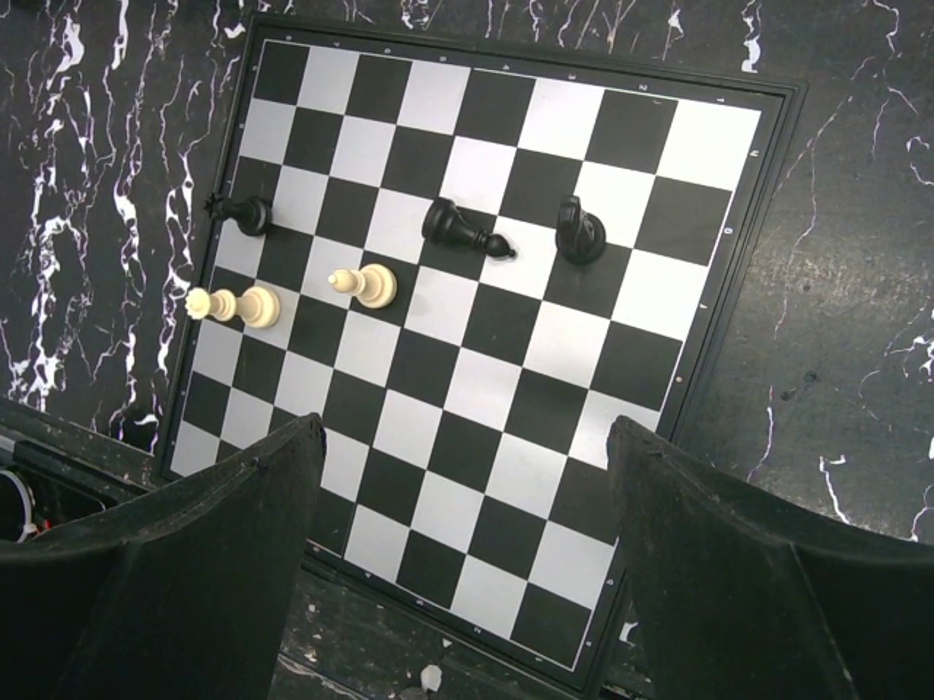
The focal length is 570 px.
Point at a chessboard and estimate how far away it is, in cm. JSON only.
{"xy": [469, 400], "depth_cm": 30.6}
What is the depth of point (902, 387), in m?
0.253
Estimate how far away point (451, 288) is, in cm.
30.7
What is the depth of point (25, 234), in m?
0.465
